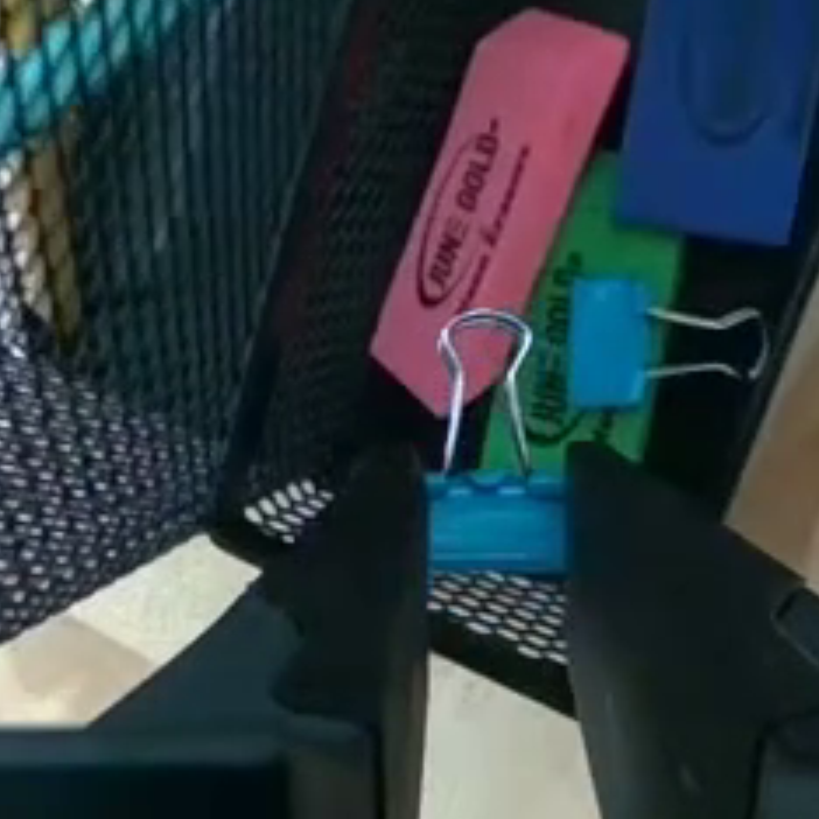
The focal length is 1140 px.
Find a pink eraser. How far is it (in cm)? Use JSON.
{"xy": [505, 201], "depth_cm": 14.8}
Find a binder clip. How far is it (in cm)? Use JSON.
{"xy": [491, 526], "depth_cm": 11.4}
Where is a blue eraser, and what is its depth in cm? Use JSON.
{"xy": [747, 26], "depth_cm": 13.3}
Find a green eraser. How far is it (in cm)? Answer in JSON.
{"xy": [561, 271], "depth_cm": 14.8}
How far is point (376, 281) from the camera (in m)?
0.154
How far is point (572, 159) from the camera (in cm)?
14.4
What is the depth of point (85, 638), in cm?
19.7
